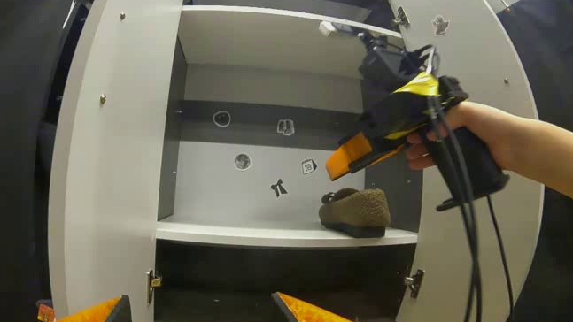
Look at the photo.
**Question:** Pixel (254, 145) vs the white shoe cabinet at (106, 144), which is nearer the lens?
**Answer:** the white shoe cabinet at (106, 144)

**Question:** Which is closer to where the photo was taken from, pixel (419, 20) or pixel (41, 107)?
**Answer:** pixel (419, 20)

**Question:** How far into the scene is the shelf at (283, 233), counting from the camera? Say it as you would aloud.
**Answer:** forty-five centimetres

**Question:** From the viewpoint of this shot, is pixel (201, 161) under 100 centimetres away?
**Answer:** yes

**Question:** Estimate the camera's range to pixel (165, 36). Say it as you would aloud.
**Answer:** thirty-seven centimetres

